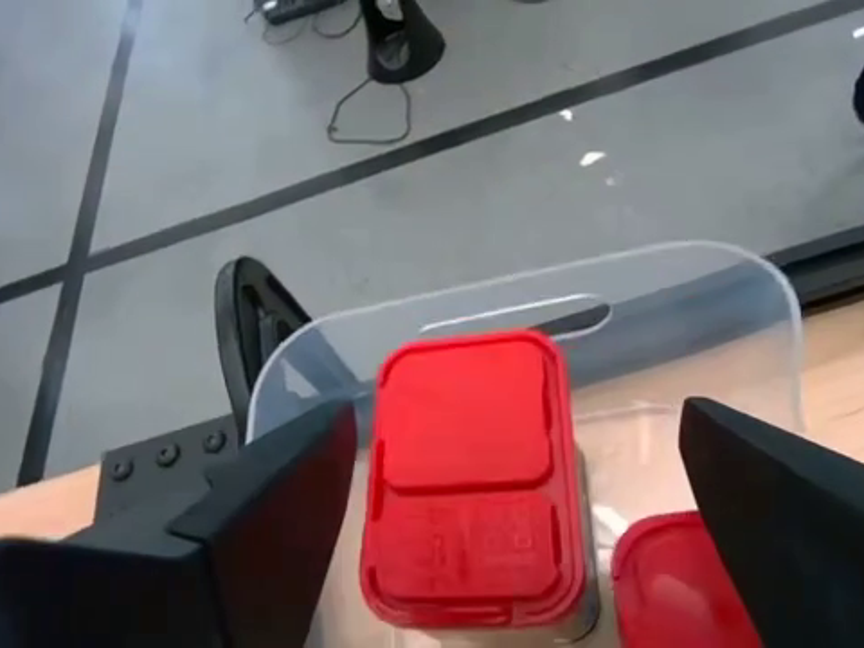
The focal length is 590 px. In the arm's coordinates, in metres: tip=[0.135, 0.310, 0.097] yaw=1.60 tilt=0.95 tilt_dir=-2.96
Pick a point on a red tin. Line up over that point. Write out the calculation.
Red tin: at (472, 472)
Where the gripper would land: (526, 465)
Offset right in the image ≈ -0.012 m
Offset up in the image ≈ -0.001 m
Image right, in the arm's axes = (cos(yaw), sin(yaw)) = (cos(1.60), sin(1.60)) = (-0.029, 1.000)
Image up, in the arm's axes = (-sin(yaw), cos(yaw)) = (-1.000, -0.029)
Move = offset right × image right + offset up × image up = -0.012 × (-0.029, 1.000) + (-0.001) × (-1.000, -0.029) = (0.001, -0.012) m
Goal = tip + move = (0.135, 0.310) + (0.001, -0.012) = (0.136, 0.298) m
Length of the move = √(0.001² + (-0.012)²) = 0.012 m
Lined up already (within 0.02 m)? 0.012 < 0.02, so yes
